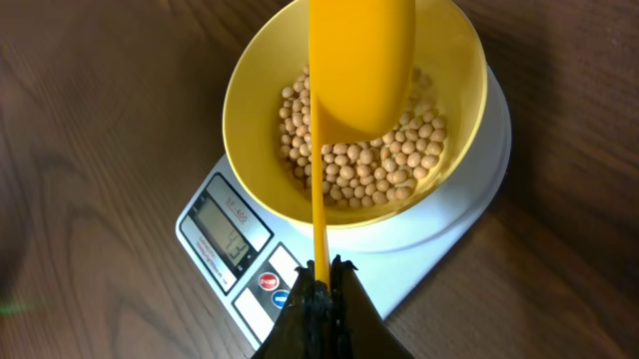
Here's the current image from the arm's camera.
Can the camera see the bowl right now?
Yep.
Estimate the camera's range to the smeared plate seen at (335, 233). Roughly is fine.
Not found.
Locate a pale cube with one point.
Pale cube not found.
